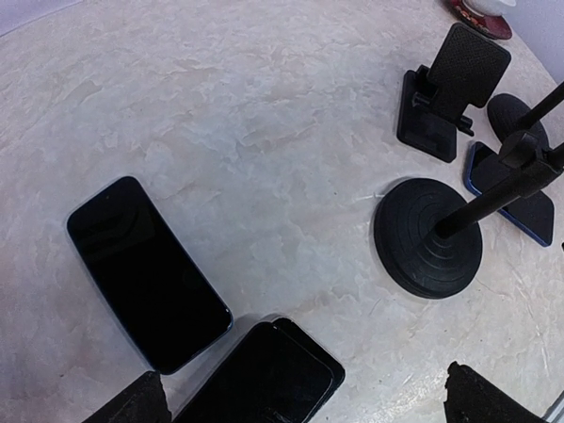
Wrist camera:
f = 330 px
Is the gripper currently to the right of the black folding phone stand at x=467, y=70, so that it must move left?
[a] No
[b] Yes
a

How far ahead, along the approach direction, is the black folding phone stand at x=467, y=70 from the gripper fingers?
[a] 24 centimetres
[b] 37 centimetres
[c] 15 centimetres
a

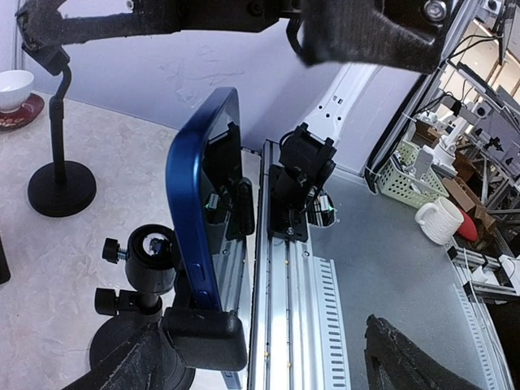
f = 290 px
Is the gripper currently to the right of the black folding phone stand at x=141, y=349, so that it must move left?
[a] Yes
[b] No
a

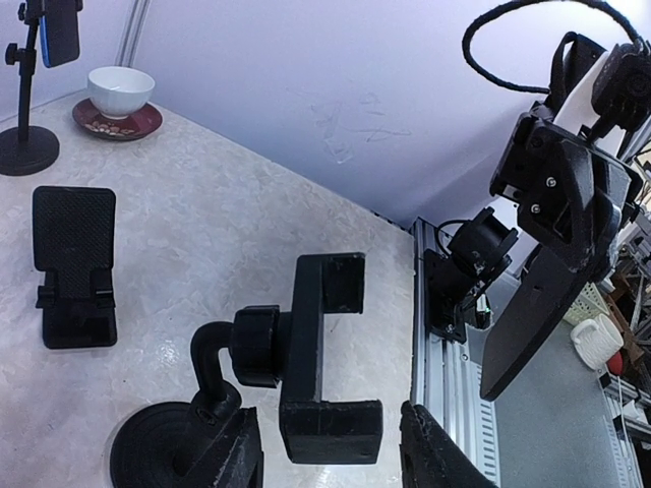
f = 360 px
Is the gripper currently to the right of the phone at x=59, y=25, so that it must move left?
[a] Yes
[b] No
a

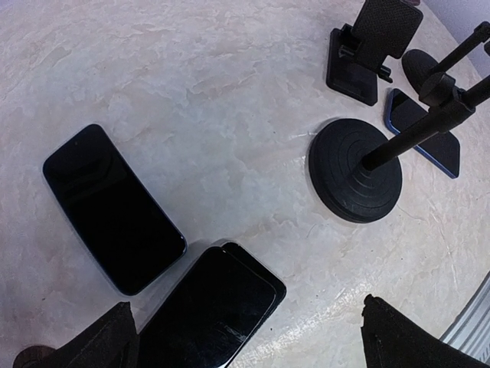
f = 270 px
Is the gripper currently to the right of the black folding phone stand at x=383, y=30, so that it must move left?
[a] No
[b] Yes
a

